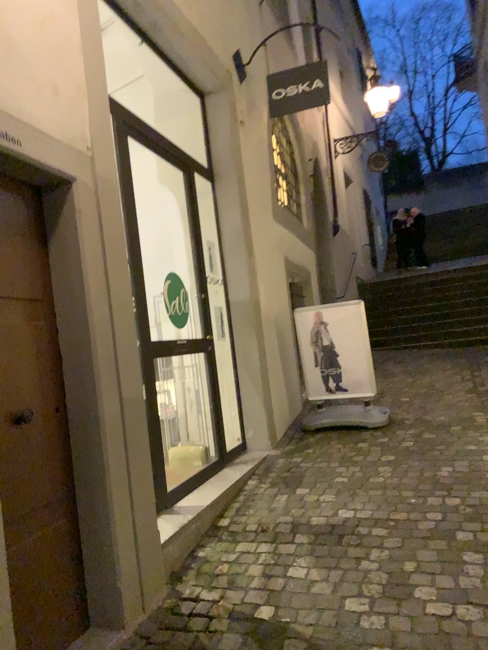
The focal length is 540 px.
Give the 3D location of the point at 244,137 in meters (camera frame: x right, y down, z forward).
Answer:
(0.01, -1.67, 4.98)

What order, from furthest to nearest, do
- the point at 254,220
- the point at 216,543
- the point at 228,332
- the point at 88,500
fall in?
1. the point at 254,220
2. the point at 228,332
3. the point at 216,543
4. the point at 88,500

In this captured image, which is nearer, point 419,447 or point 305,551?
point 305,551

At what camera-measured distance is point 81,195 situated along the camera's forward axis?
7.97 feet

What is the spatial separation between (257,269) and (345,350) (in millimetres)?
1099

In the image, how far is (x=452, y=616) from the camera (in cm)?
209

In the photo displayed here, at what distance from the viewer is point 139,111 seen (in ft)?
12.8

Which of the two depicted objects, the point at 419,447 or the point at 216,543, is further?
the point at 419,447

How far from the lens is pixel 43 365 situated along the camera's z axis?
2250 mm

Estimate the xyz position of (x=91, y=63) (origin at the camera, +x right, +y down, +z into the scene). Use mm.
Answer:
(-731, -1230, 2607)

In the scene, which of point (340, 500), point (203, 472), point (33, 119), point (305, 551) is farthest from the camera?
point (203, 472)

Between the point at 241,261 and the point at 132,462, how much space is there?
8.59 ft

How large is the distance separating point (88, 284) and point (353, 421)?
10.6 ft

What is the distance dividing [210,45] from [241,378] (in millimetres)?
2747

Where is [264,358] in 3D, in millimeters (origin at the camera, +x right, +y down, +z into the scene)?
(188, 351, 4723)

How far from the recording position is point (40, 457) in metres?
2.16

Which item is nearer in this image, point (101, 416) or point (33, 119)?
point (33, 119)

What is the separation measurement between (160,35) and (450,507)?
3.57 meters

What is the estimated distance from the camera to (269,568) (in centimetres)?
260

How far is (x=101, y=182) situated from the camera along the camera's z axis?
100 inches

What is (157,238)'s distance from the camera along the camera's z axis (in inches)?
180

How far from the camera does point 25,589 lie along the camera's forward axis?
197 centimetres

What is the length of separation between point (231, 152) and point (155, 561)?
11.4ft
